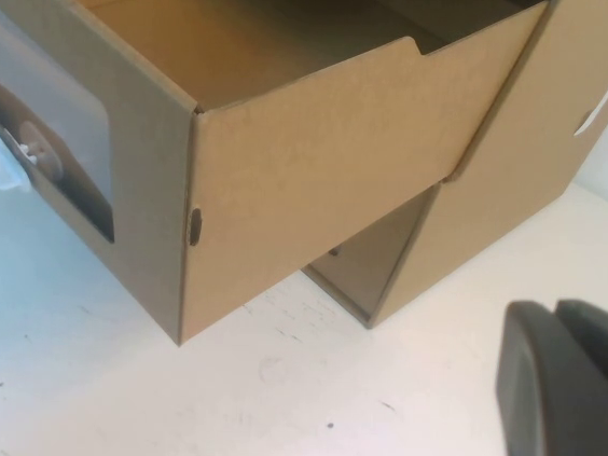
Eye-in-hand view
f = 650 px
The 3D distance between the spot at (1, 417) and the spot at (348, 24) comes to 36 cm.
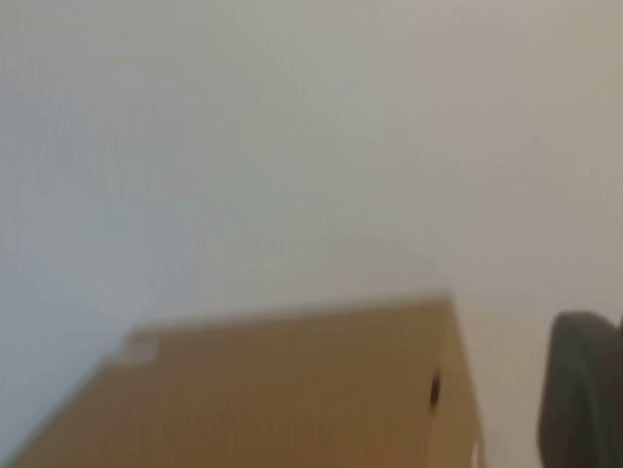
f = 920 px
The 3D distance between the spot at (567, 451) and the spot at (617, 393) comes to 2 cm.
